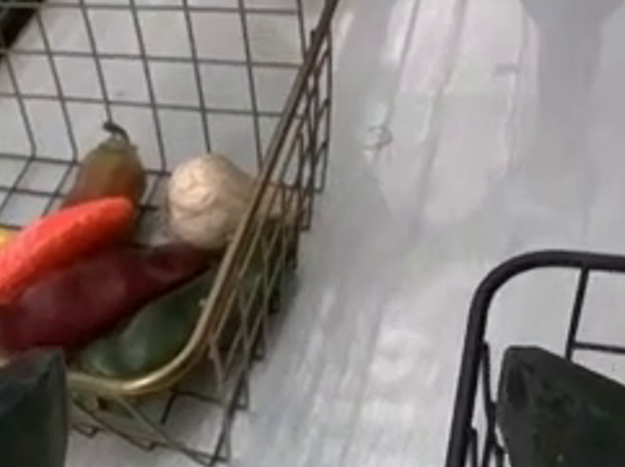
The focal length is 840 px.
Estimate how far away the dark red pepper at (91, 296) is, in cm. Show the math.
Physical span: about 3.0 cm
Edges: (76, 266), (108, 328)
Span in pixels = sqrt((108 - 76)^2 + (328 - 266)^2) = 70 px
Distance from the camera = focal length * physical span / span in pixels = 840 * 3.0 / 70 = 36.0 cm
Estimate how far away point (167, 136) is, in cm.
48.6
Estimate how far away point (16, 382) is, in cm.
9.3
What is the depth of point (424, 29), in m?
0.501
